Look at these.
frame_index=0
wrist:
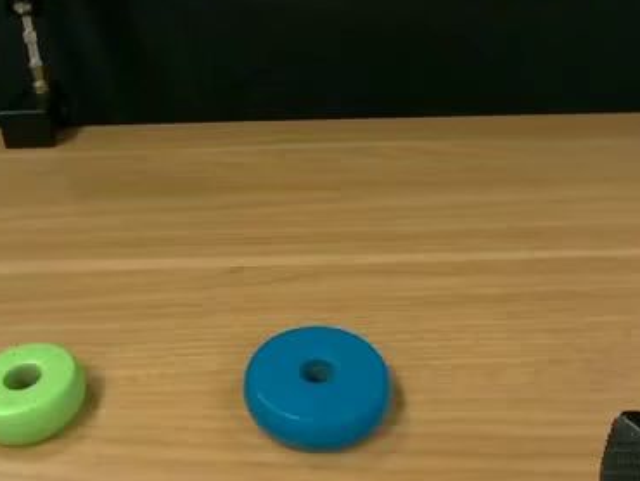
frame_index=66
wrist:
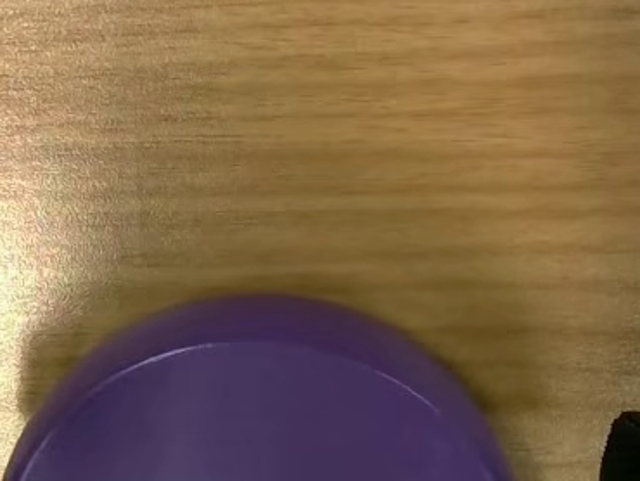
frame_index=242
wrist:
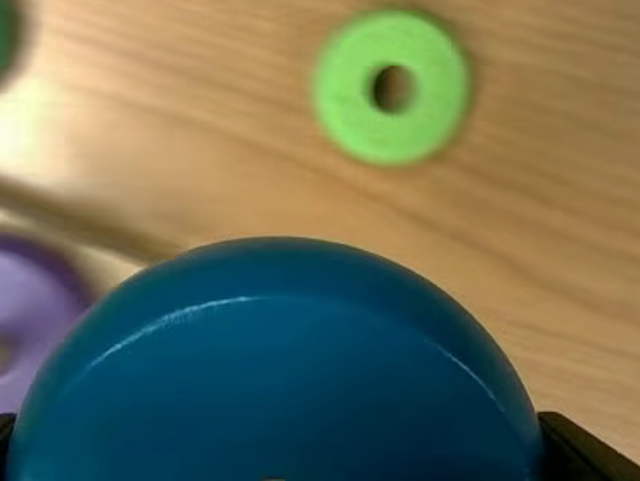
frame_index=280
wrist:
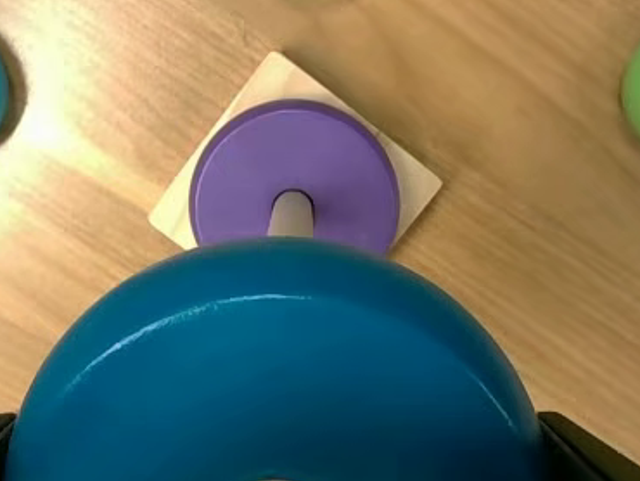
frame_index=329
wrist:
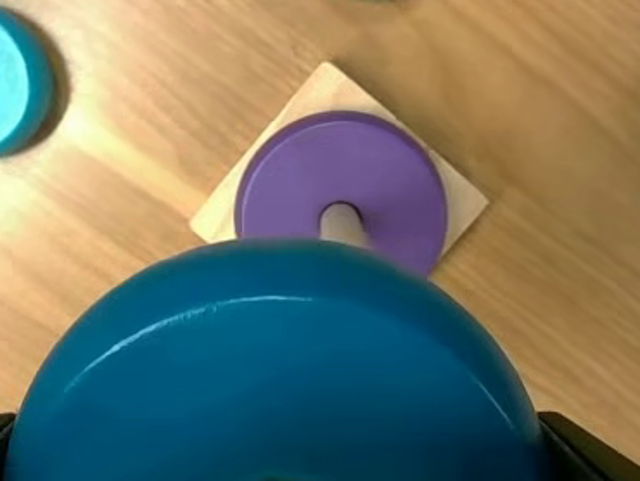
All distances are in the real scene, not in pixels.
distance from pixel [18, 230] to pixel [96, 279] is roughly 3.9 cm
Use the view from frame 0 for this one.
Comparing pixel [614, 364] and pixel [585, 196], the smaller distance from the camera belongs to pixel [614, 364].
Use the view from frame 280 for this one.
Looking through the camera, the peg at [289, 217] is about 21.6 cm away.
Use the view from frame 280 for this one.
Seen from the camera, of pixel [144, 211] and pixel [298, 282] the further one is pixel [144, 211].
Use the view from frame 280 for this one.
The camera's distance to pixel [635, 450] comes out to 31.7 cm.
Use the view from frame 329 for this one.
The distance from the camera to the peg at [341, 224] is 21.9 cm.
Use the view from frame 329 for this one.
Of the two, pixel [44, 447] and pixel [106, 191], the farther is pixel [106, 191].
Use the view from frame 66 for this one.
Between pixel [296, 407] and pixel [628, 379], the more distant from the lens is pixel [628, 379].
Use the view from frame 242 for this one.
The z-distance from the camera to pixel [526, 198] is 26.0 cm.
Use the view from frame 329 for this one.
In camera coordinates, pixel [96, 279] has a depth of 28.3 cm.
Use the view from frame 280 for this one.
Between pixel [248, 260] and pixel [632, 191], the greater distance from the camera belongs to pixel [632, 191].
